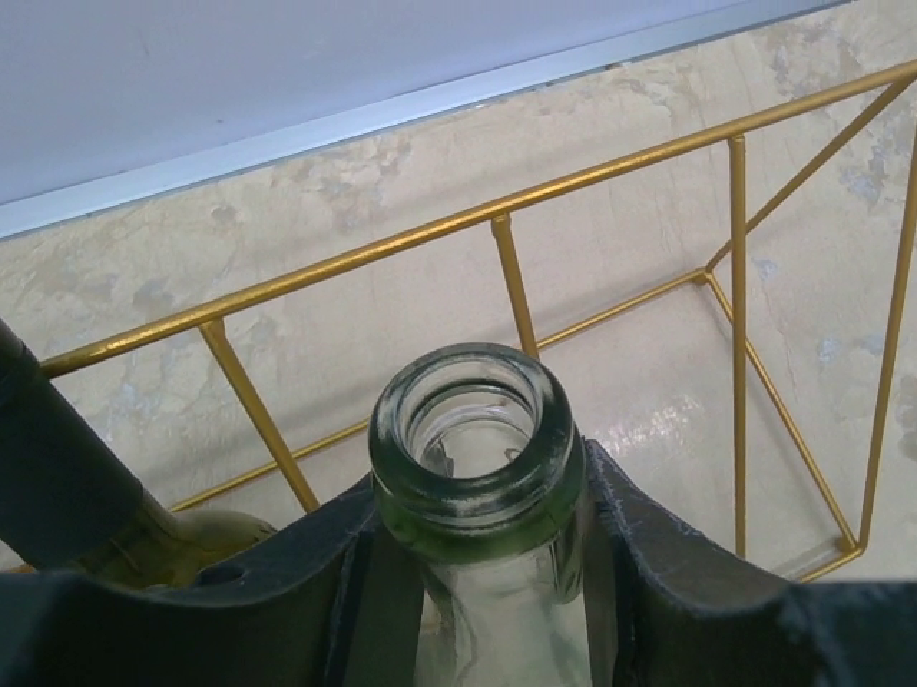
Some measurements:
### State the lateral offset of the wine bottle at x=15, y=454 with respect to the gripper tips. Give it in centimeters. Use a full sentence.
For the fingers to line up with the wine bottle at x=15, y=454, the hand should shift 10.3 centimeters left.

